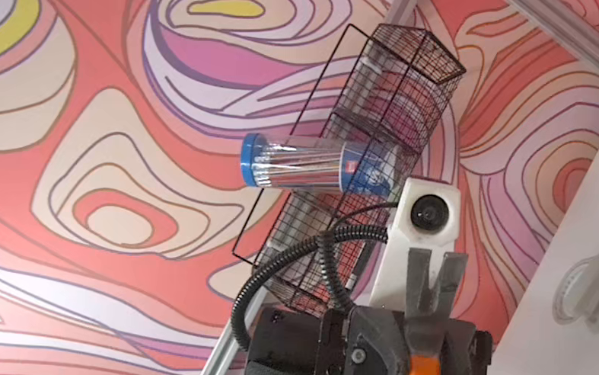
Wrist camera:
Less than 0.34 m between the lens and pixel (160, 249)? Reply YES or NO.
Answer:
NO
Less than 0.32 m between the lens and pixel (562, 196)? Reply YES or NO.
Answer:
NO
Less than 0.38 m between the lens and pixel (88, 310)? Reply YES or NO.
Answer:
NO
Less than 0.49 m between the lens and pixel (406, 33)? Reply YES or NO.
Answer:
NO
Less than 0.52 m between the lens and pixel (292, 23)? Reply YES or NO.
Answer:
NO
Less than 0.51 m between the lens and pixel (532, 352)? Reply YES or NO.
Answer:
NO
How far is pixel (11, 359) to pixel (532, 352)?
Answer:
0.700 m
